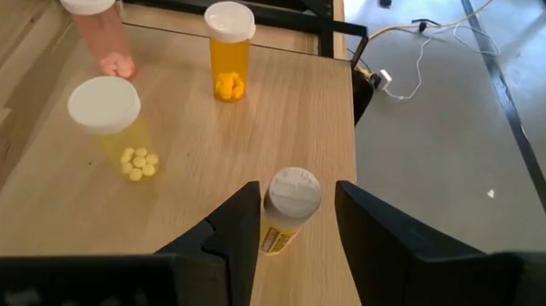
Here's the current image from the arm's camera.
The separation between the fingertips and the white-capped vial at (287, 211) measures 1.0 cm.
